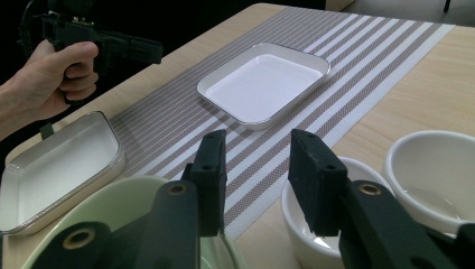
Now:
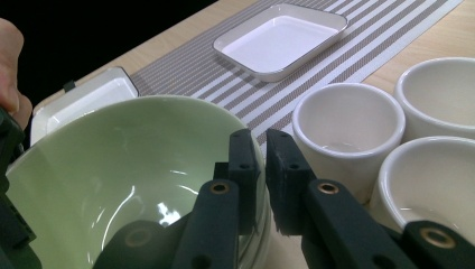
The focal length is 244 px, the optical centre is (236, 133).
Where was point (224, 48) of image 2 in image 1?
[208, 90]
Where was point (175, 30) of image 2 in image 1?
[158, 67]
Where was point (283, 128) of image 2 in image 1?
[273, 184]
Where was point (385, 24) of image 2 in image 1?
[367, 66]
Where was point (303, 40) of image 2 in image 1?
[287, 82]
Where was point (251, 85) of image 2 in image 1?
[237, 133]
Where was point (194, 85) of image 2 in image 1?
[178, 132]
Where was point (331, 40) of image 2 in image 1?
[314, 85]
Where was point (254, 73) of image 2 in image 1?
[239, 122]
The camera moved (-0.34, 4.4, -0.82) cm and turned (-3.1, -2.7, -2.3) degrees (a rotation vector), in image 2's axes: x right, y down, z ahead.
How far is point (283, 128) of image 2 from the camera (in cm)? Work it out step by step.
In image 1: (273, 184)
Lens distortion: small
Corrected for the turn = (273, 184) rotated by (3.1, 2.7, 2.3) degrees = (283, 172)
Parallax in y = 172 - 128 = 44 px
Pixels from centre = 172 - 133 = 39 px
Depth = (focal length * move down - pixels from centre * move ahead) / parallax = (244 * 4.4 - 39 * (-0.82)) / 44 = (1073.6 - (-31.98)) / 44 = 1105.58 / 44 = 25.1 cm
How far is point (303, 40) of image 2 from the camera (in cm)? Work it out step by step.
In image 1: (287, 82)
Lens distortion: small
Corrected for the turn = (287, 82) rotated by (3.1, 2.7, 2.3) degrees = (302, 70)
Parallax in y = 70 - 40 = 30 px
Pixels from centre = 70 - 133 = -63 px
Depth = (focal length * move down - pixels from centre * move ahead) / parallax = (244 * 4.4 - (-63) * (-0.82)) / 30 = (1073.6 - 51.66) / 30 = 1021.94 / 30 = 34.1 cm
